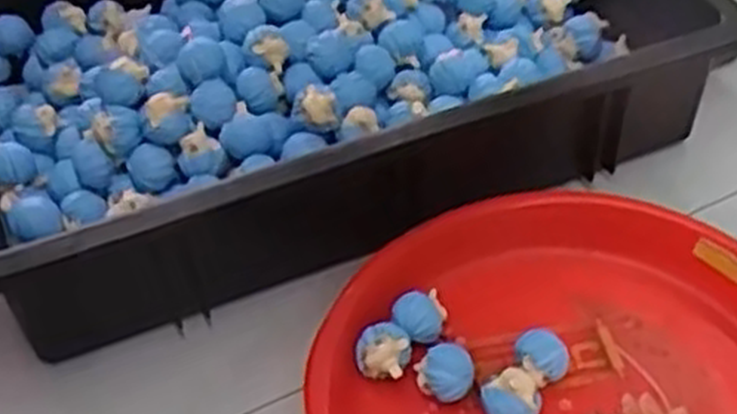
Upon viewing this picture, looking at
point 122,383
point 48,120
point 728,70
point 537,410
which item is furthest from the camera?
point 728,70

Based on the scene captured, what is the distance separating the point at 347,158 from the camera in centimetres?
47.6

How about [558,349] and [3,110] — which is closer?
[558,349]

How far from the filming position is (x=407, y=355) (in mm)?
485

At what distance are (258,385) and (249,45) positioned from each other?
0.202 meters

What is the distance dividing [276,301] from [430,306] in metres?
0.092

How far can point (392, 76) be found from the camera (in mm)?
589

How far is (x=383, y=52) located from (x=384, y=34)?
0.015 m

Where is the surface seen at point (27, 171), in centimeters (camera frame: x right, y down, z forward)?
(-19.7, -2.1, 57.1)

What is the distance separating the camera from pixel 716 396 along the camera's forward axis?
0.467m

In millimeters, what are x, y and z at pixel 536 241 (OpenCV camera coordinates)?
(92, 19, 527)

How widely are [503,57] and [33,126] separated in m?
0.284

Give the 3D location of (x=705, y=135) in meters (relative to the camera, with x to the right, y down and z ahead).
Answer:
(0.216, -0.046, 0.609)

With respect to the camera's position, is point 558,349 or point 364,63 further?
point 364,63

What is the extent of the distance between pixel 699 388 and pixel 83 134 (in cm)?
36.0

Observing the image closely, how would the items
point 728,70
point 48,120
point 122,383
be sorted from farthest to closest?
1. point 728,70
2. point 48,120
3. point 122,383

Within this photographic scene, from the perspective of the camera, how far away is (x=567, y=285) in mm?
516

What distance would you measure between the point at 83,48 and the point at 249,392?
261 mm

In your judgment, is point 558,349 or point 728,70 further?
point 728,70

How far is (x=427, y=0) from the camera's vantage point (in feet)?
2.066

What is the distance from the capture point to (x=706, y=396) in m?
0.467

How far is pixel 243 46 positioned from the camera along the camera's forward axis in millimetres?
574

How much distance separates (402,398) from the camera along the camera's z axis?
47.5 cm
